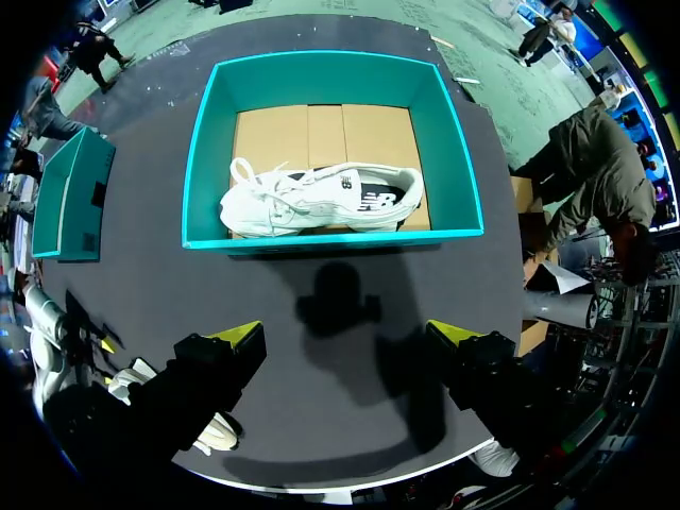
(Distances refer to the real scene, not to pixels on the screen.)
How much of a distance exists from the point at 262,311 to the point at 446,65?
2266mm

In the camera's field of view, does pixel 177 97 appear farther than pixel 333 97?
Yes

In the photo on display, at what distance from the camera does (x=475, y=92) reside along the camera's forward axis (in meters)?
1.381

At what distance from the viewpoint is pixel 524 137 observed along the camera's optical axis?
1.409 m

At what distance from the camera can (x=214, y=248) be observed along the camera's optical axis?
0.212 meters

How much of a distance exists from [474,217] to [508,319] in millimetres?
326

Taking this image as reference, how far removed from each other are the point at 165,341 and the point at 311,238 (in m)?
0.386

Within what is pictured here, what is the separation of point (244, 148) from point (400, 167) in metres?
0.287

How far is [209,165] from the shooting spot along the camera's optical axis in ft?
0.871

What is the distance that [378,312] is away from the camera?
36.5 centimetres

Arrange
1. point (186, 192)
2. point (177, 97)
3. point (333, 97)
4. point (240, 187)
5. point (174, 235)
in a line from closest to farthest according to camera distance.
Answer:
point (186, 192), point (240, 187), point (174, 235), point (333, 97), point (177, 97)

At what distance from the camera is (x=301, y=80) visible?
12.14 inches

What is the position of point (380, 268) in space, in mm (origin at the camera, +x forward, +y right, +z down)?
(372, 60, 39)

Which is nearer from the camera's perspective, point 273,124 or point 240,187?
point 240,187

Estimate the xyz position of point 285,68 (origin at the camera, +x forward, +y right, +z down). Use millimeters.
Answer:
(275, -97, -287)

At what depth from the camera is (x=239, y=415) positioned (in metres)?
0.312

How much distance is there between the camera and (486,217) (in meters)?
0.412

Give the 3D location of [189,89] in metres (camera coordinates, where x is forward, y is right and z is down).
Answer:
(1.041, -1.121, -1.120)

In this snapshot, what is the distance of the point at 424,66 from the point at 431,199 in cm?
24.4

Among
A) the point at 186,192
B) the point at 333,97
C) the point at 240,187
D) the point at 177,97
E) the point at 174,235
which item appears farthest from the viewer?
the point at 177,97

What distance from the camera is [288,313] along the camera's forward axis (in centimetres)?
34.7

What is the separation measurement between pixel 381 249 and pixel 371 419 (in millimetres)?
338

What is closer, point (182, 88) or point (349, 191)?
point (349, 191)
